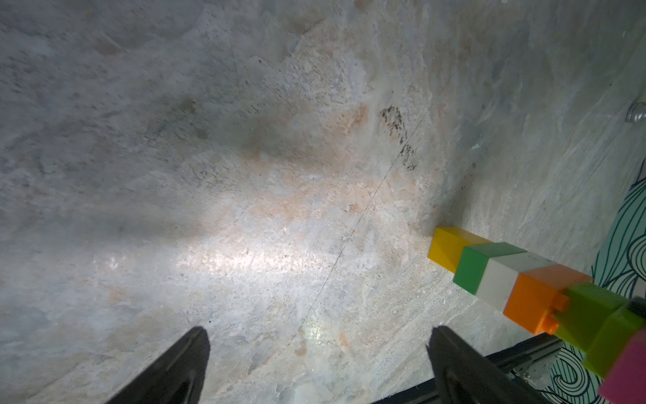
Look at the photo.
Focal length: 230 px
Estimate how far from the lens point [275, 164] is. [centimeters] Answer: Around 13.9cm
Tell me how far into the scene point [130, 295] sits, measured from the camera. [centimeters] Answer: Around 12.5cm
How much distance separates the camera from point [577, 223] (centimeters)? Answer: Around 38.9cm
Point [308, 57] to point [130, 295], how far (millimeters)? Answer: Around 160mm
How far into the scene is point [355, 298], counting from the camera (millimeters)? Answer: Around 204mm
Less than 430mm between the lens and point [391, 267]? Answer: Yes
